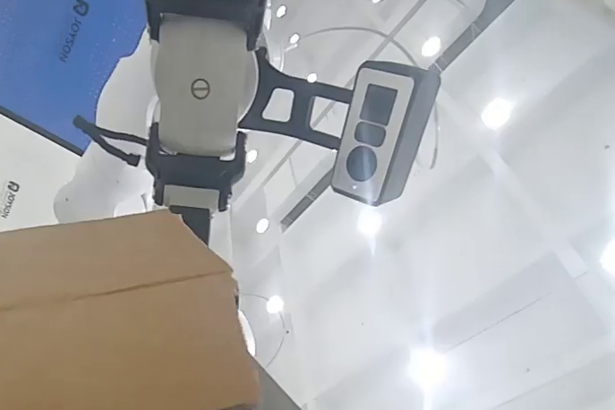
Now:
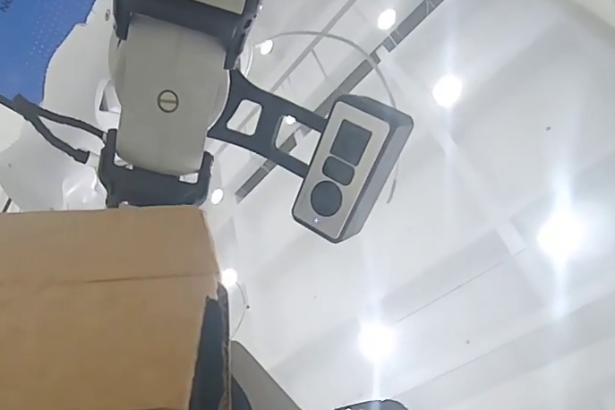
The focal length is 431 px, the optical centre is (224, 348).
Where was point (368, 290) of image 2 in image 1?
[417, 316]
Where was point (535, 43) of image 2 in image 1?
[587, 62]
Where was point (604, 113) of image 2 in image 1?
out of view
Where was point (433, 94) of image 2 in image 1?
[482, 118]
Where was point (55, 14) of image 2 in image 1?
[110, 61]
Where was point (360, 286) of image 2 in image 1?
[409, 312]
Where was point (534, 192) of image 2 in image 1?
[594, 212]
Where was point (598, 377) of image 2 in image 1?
out of view
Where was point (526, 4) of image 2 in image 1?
[576, 24]
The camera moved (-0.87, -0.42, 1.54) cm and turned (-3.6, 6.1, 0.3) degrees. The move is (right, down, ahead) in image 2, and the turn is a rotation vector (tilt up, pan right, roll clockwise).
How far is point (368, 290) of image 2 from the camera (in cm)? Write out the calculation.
Same point in image 1: (417, 316)
Lens distortion: small
With the camera's turn undone = (417, 316) rotated by (3.6, -6.1, -0.3) degrees = (365, 290)
Parallax in x = 365 - 368 = -3 px, too small to triangulate
Estimated depth ≈ 456.1 cm
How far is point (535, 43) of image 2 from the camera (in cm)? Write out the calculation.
Same point in image 1: (587, 62)
Lens distortion: too large to triangulate
Estimated depth ≈ 376.4 cm
